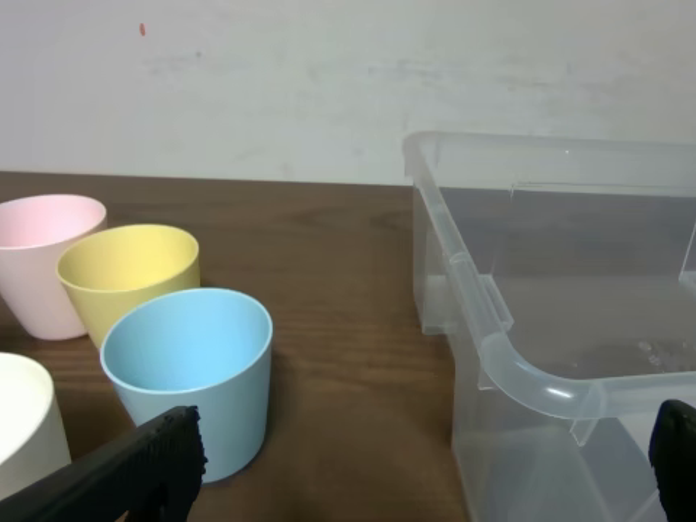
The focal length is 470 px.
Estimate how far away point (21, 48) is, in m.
0.492
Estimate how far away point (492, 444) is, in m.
0.201
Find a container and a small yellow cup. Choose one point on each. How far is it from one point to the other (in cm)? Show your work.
Container: pixel (615, 297), depth: about 43.4 cm
Small yellow cup: pixel (126, 266), depth: about 31.3 cm
Offset in the image plane: about 37.8 cm
Depth offset = 43.4 - 31.3 = 12.1 cm
Distance = sqrt(offset in the image plane^2 + depth offset^2) = sqrt(37.8^2 + 12.1^2) = 39.7 cm
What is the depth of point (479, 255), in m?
0.434
